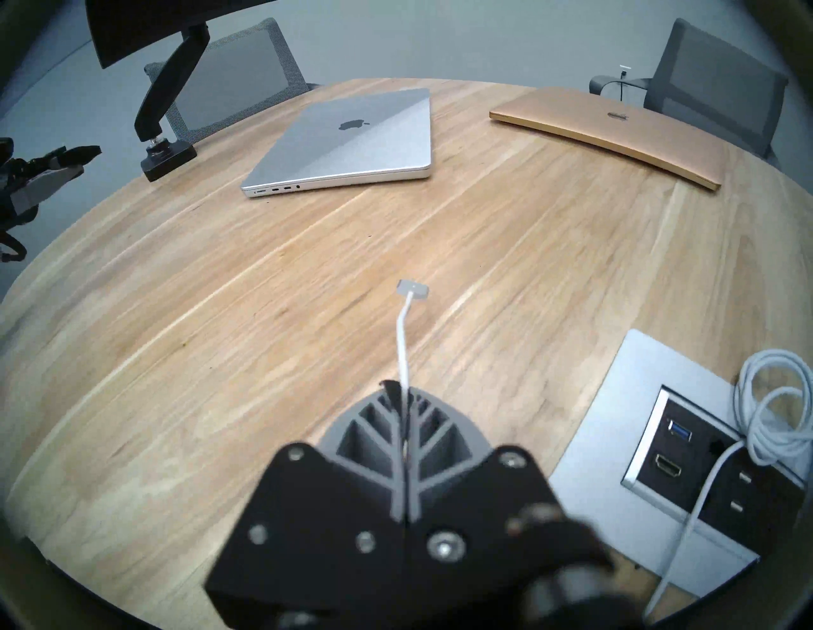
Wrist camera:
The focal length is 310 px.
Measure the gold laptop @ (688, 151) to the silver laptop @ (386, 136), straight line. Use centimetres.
37.3 cm
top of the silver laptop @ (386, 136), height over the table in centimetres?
1.8 cm
